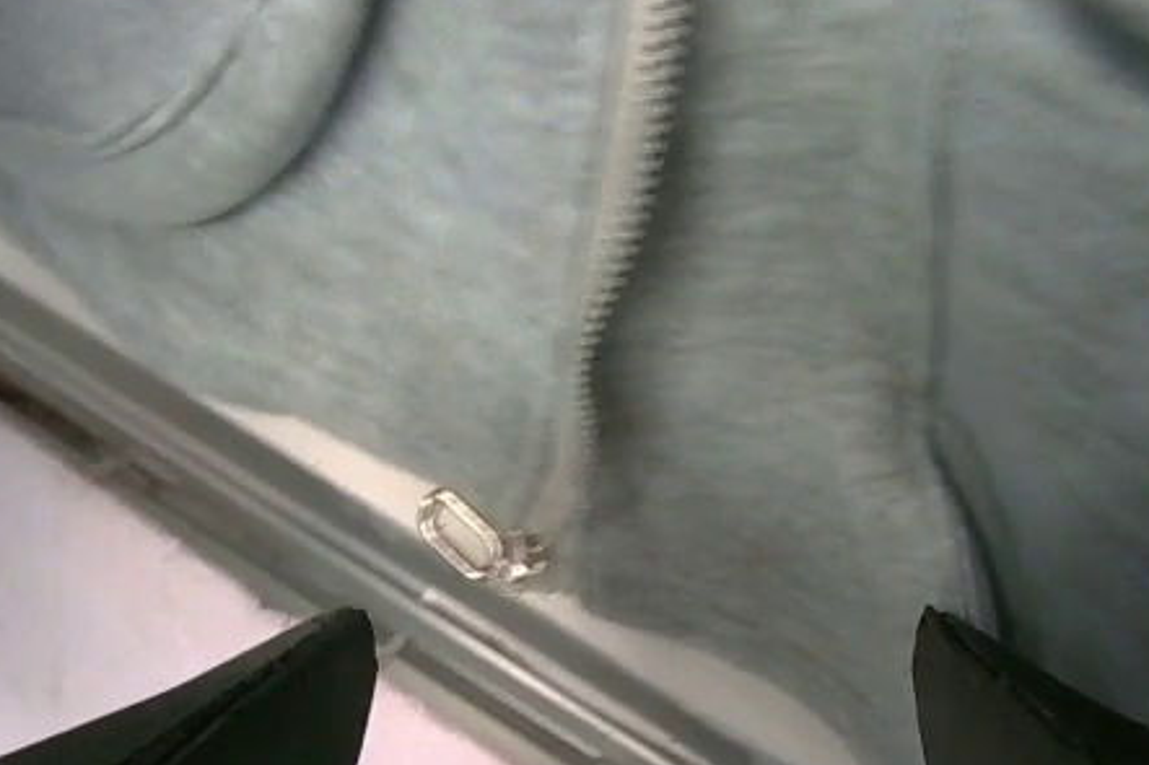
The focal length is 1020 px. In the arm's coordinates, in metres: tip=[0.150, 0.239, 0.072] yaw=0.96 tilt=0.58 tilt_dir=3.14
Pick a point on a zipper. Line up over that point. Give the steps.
Zipper: at (468, 551)
Where the gripper would land: (767, 481)
Offset right in the picture ≈ -0.065 m
Offset up in the picture ≈ -0.022 m
Picture right, in the arm's axes = (cos(yaw), sin(yaw)) = (cos(0.96), sin(0.96)) = (0.574, 0.819)
Picture up, in the arm's axes = (-sin(yaw), cos(yaw)) = (-0.819, 0.574)
Move = offset right * picture right + offset up * picture up = -0.065 * (0.574, 0.819) + (-0.022) * (-0.819, 0.574) = (-0.019, -0.066) m
Goal = tip + move = (0.150, 0.239) + (-0.019, -0.066) = (0.131, 0.173) m
Distance to move = sqrt((-0.019)^2 + (-0.066)^2) = 0.069 m
Lined up before moving (within 0.02 m)? 0.069 >= 0.02, so no
